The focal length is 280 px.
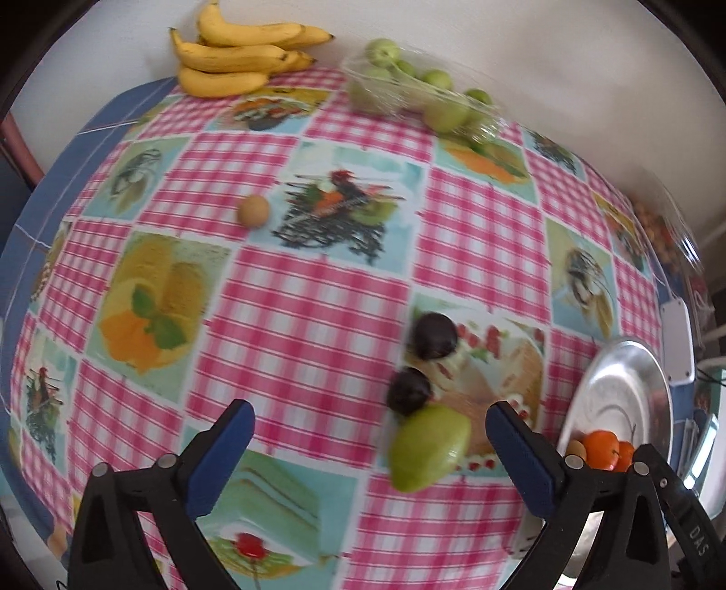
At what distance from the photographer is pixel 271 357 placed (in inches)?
6.43

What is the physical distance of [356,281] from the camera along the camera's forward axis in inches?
7.24

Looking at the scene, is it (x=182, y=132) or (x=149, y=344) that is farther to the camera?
(x=182, y=132)

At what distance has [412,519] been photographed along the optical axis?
5.63 inches

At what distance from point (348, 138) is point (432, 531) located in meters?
0.327

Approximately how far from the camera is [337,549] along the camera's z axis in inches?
5.14

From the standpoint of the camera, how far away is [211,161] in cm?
20.2

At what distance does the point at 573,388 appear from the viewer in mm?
182

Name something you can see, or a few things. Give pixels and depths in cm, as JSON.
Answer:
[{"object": "small brown fruit", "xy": [254, 210], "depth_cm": 17.1}, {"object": "checked cloth", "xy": [318, 318], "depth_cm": 17.4}, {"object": "green mango", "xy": [429, 447], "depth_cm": 12.6}]

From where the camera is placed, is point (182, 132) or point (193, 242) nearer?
point (193, 242)

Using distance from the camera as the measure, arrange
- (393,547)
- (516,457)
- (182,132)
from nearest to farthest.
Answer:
(516,457)
(393,547)
(182,132)

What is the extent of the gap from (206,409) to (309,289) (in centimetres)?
10.4

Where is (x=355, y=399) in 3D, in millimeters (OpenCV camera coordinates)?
(-7, 48, 163)

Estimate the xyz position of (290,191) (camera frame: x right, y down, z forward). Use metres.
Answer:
(-0.062, -0.103, 0.200)

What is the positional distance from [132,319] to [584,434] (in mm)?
377

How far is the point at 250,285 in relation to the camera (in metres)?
0.175

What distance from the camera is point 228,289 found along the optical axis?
17.2 cm

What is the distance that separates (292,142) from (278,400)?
0.731ft
